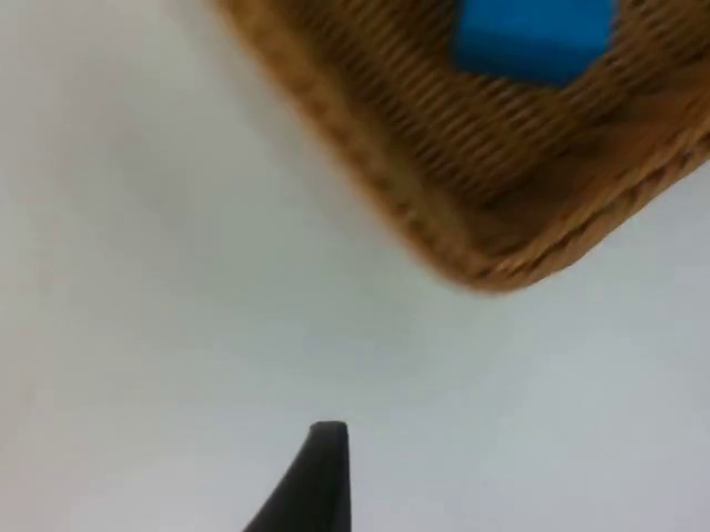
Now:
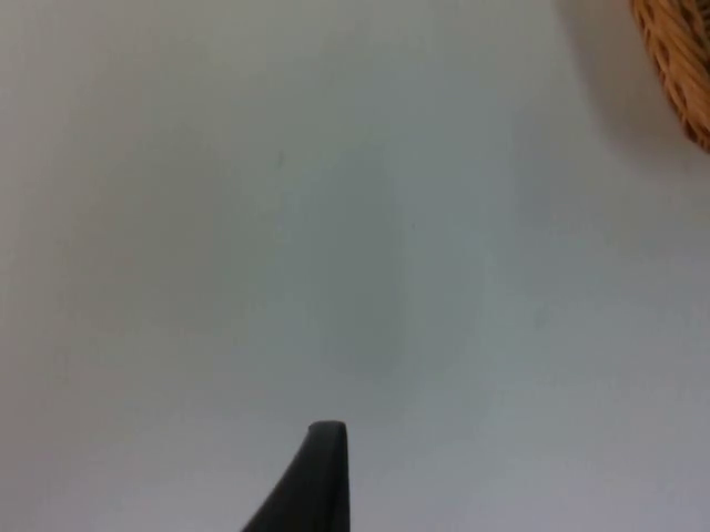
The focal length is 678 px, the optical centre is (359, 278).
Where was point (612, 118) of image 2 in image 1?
[358, 214]
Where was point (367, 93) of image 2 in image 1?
[84, 286]
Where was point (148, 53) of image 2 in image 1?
out of view
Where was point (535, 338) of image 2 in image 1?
[355, 482]
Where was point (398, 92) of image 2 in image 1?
[118, 272]
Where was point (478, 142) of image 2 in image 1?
[225, 295]
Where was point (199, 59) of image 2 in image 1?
out of view
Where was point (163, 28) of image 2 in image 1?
out of view
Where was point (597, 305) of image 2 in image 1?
[407, 424]
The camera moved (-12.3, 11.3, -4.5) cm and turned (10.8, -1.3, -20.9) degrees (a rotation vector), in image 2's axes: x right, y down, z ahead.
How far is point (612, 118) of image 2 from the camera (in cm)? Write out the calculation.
Same point in image 1: (358, 214)
Lens distortion: small
With the camera's turn undone = (358, 214) rotated by (-10.8, 1.3, 20.9) degrees = (373, 346)
Disparity in x = 373 - 612 = -239 px
Pixels from centre = 373 - 359 = 14 px
Depth = (focal length * move right - pixels from centre * move ahead) / disparity = (678 * (-12.3) - 14 * (-4.5)) / (-239) = (-8339.4 - (-63)) / (-239) = -8276.4 / (-239) = 34.6 cm
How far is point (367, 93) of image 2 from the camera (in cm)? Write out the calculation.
Same point in image 1: (84, 286)
Lens distortion: small
With the camera's turn undone = (84, 286) rotated by (-10.8, 1.3, 20.9) degrees = (92, 315)
Disparity in x = 92 - 367 = -275 px
Pixels from centre = 92 - 359 = -267 px
Depth = (focal length * move right - pixels from centre * move ahead) / disparity = (678 * (-12.3) - (-267) * (-4.5)) / (-275) = (-8339.4 - 1201.5) / (-275) = -9540.9 / (-275) = 34.7 cm
